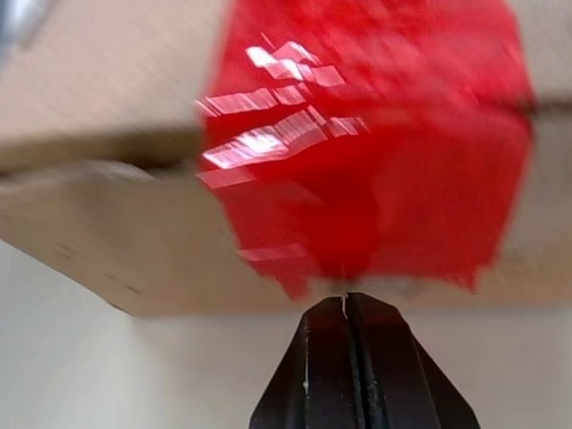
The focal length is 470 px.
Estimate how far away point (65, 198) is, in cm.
7.2
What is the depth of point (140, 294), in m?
0.105
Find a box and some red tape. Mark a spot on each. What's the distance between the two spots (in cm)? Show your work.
Box: pixel (78, 143), depth ≈ 6.7 cm
Red tape: pixel (368, 129), depth ≈ 5.9 cm
Offset in the image plane ≈ 4.1 cm
Depth offset = 6.7 − 5.9 = 0.8 cm
Distance = √(offset in the image plane² + depth offset²) = √(4.1² + 0.8²) = 4.2 cm
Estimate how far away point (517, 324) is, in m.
0.098
